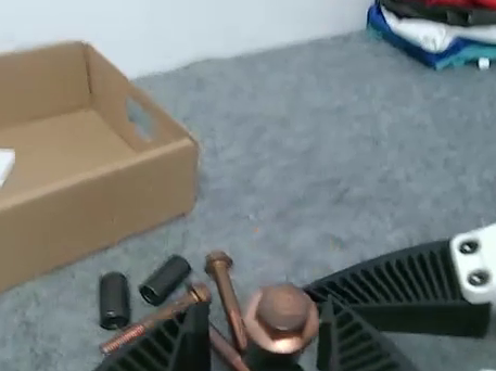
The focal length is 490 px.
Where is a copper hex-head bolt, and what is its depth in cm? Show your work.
Position in the image: (280, 319)
Opposite edges: (281, 284), (281, 354)
Apparent size = 354 − 284 = 70 px
True size ≈ 1.9 cm
Depth = focal length × true size ÷ apparent size = 490 × 1.9 ÷ 70 = 13.3 cm
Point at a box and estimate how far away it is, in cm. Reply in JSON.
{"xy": [104, 169], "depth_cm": 30.4}
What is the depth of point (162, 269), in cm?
32.1
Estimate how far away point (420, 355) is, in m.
0.311
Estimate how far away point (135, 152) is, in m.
0.431
